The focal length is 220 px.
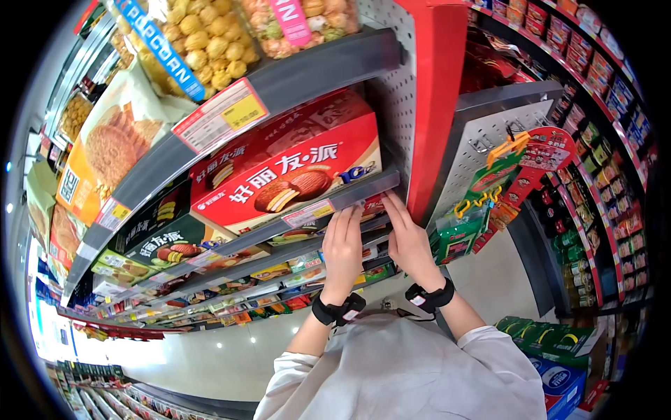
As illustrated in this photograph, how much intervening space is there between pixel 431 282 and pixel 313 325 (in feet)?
0.72

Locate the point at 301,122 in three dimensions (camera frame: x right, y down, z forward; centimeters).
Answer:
(-3.7, -10.2, 22.3)

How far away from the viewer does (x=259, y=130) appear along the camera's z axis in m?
0.24

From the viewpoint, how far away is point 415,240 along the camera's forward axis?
33.4 cm

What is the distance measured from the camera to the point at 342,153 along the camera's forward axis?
24.6cm

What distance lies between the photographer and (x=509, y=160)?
19.9 cm

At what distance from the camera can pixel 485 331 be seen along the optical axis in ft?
0.90

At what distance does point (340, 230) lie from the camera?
0.31 metres

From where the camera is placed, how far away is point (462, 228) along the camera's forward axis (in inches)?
12.62

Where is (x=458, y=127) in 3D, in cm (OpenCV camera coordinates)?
(11.8, -8.3, 16.8)

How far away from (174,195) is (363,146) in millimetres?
271

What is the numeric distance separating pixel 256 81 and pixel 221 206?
17.4cm

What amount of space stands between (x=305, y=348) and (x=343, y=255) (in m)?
0.20

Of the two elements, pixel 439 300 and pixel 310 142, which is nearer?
pixel 310 142

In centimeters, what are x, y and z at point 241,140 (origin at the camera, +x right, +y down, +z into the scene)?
(-11.6, -9.3, 24.1)

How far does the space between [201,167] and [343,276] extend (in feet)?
0.84

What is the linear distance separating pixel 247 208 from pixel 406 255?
256 mm

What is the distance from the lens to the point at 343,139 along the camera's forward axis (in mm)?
225

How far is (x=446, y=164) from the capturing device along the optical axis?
0.747 feet
